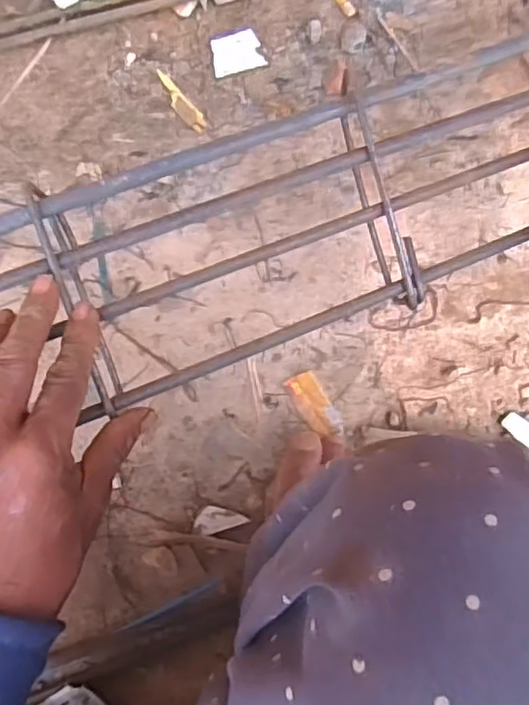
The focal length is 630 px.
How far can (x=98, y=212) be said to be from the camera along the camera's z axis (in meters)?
0.550

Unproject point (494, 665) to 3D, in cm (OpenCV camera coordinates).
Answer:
(5.6, 7.6, 15.6)

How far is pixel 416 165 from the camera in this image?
0.593 meters

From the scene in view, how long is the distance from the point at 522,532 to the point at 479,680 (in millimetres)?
42

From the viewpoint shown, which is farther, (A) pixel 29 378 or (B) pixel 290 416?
(B) pixel 290 416

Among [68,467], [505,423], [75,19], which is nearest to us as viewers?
[68,467]

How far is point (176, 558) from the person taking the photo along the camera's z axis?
56.4 cm

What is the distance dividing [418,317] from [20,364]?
405mm

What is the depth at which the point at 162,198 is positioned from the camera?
1.828ft

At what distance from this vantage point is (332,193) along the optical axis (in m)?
0.574

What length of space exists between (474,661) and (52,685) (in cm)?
50.8

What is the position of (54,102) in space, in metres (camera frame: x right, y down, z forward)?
(-0.183, -0.218, 0.541)

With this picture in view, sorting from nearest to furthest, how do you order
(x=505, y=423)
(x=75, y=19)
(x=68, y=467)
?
(x=68, y=467)
(x=75, y=19)
(x=505, y=423)

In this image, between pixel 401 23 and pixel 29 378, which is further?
pixel 401 23

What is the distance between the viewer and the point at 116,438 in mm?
338

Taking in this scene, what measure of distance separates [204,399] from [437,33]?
0.404 metres

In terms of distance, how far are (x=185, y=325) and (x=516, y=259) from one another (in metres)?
0.318

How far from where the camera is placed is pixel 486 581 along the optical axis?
0.549ft

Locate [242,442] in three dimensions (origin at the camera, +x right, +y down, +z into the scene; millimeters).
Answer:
(-21, 82, 575)

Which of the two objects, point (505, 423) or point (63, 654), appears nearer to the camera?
point (63, 654)

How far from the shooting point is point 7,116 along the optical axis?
1.752ft

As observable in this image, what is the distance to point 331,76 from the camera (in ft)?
1.873

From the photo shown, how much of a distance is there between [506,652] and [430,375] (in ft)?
1.522
